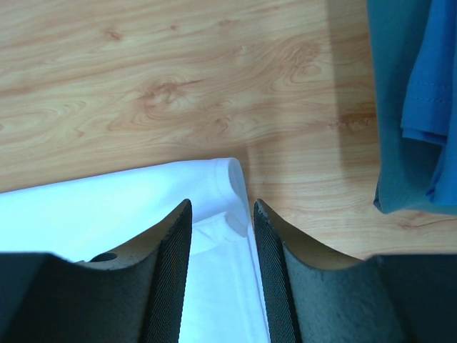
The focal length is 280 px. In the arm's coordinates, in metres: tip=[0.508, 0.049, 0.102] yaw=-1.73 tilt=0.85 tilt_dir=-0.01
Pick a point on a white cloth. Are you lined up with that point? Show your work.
White cloth: pixel (76, 219)
Going straight down, the gripper lands at: (238, 194)
Offset right in the picture ≈ -0.157 m
Offset up in the picture ≈ -0.029 m
Picture right, in the arm's axes = (cos(yaw), sin(yaw)) = (cos(-1.73), sin(-1.73)) = (-0.159, -0.987)
Picture up, in the arm's axes = (-sin(yaw), cos(yaw)) = (0.987, -0.159)
Move = offset right · picture right + offset up · picture up = -0.157 · (-0.159, -0.987) + (-0.029) · (0.987, -0.159) = (-0.004, 0.160) m
New position = tip + move = (0.508, 0.049) + (-0.004, 0.160) = (0.504, 0.209) m
Length of the move = √((-0.004)² + 0.160²) = 0.160 m
Lined up (within 0.02 m)? 0.160 ≥ 0.02, so no
